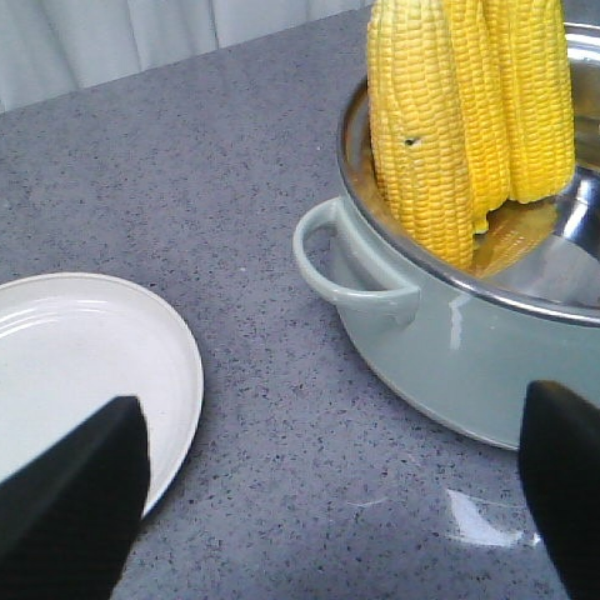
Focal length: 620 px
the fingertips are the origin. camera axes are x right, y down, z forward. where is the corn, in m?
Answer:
(0.040, -0.118, 0.175)
